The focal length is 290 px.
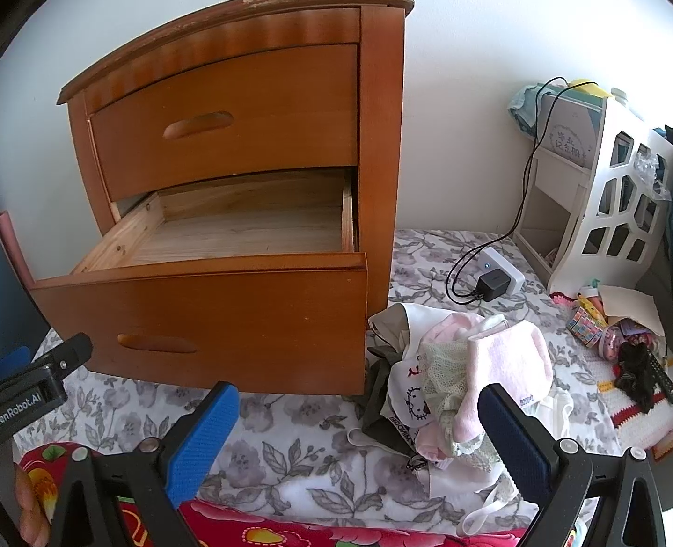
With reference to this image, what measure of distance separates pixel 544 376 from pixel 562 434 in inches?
6.66

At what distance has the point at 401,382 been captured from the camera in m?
0.288

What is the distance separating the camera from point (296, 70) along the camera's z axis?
25.2 cm

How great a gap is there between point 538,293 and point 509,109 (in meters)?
0.436

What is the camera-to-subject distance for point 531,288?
1.752 ft

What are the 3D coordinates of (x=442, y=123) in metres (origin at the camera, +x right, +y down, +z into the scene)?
(0.249, -0.371, 0.596)

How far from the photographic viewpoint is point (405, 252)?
65.0 cm

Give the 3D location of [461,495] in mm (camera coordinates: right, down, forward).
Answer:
(148, 266, 244)

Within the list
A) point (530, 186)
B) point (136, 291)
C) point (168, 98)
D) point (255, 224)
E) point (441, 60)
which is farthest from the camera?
point (530, 186)

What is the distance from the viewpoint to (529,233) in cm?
72.6

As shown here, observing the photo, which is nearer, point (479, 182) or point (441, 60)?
point (441, 60)

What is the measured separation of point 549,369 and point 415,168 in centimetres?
58.2

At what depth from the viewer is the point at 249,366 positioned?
9.03 inches

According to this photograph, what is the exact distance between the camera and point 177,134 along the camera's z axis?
29.2cm

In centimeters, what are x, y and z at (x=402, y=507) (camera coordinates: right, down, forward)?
(7.3, 26.9, 24.3)

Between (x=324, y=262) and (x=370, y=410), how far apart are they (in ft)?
0.759

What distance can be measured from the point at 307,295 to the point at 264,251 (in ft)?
0.688

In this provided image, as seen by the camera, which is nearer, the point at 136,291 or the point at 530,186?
the point at 136,291

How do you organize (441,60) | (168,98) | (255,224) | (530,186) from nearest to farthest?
(168,98) → (255,224) → (441,60) → (530,186)

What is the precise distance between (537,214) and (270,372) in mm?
849

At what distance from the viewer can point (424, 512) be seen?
23.5 centimetres

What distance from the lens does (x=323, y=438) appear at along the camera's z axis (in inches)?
12.84

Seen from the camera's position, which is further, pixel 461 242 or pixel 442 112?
pixel 461 242
